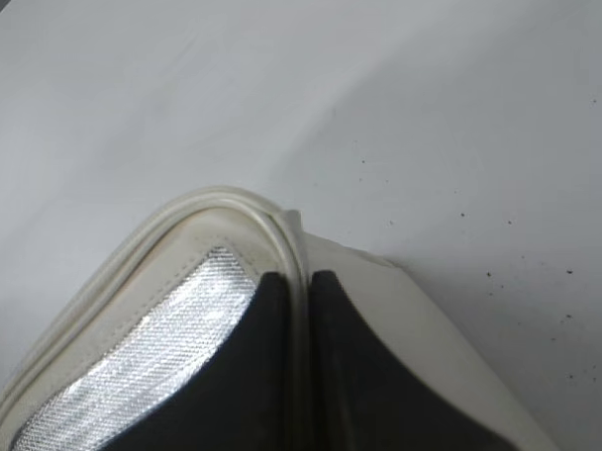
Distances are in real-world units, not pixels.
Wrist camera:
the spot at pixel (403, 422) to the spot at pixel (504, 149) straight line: 0.159 m.
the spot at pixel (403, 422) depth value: 0.063 m.
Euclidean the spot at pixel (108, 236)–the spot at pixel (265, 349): 0.269 m.
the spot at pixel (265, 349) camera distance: 0.084 m.
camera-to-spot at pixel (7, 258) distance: 0.379 m.
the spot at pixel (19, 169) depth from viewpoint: 0.398 m.
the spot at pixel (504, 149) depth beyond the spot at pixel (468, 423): 0.132 m.
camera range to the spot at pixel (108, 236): 0.324 m.
